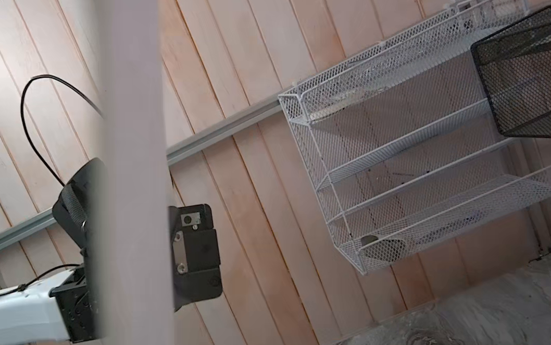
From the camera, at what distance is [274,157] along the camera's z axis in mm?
675

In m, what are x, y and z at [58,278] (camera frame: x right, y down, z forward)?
(-0.237, 0.109, 0.334)

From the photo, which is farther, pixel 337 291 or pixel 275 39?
pixel 337 291

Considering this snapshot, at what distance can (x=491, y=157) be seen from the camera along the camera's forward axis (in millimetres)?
706

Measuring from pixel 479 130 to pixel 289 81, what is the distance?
31.9 centimetres

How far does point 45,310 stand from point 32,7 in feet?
1.722

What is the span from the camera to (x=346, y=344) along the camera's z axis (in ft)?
2.239

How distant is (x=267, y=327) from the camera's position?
27.68 inches

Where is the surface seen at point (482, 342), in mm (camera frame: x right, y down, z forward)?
(288, 234, 606)

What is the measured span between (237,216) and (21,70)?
1.575 feet

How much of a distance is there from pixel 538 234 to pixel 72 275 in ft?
2.621

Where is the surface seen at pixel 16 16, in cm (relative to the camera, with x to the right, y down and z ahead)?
(-46.8, -27.0, 54.9)

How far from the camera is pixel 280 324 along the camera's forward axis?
2.323 feet

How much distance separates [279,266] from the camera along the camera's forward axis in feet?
2.279

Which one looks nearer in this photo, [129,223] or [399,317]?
[129,223]

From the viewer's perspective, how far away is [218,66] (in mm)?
633

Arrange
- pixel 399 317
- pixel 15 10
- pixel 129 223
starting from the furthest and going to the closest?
pixel 399 317
pixel 15 10
pixel 129 223

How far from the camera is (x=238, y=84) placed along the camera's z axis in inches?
25.32

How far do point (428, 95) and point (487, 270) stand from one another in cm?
32.0

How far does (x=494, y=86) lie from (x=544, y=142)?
5.18 inches

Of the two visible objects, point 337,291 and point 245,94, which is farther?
point 337,291

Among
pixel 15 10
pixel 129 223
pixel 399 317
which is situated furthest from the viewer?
pixel 399 317

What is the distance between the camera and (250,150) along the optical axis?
663 millimetres
